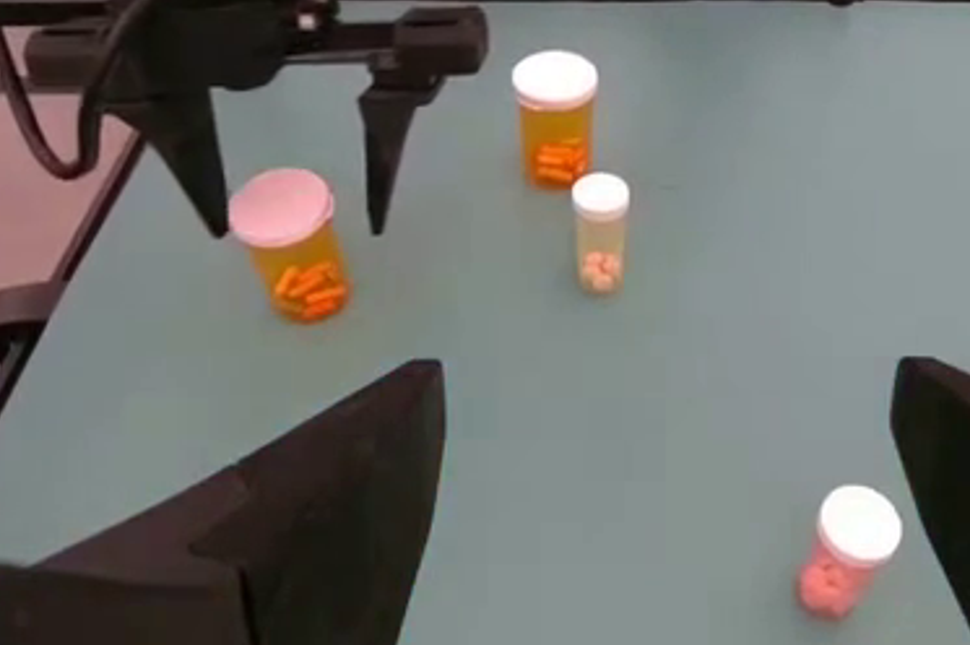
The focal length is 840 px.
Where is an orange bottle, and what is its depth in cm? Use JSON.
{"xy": [292, 243], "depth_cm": 37.3}
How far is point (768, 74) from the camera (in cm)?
54.2
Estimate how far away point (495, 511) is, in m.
0.347
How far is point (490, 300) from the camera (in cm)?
42.2
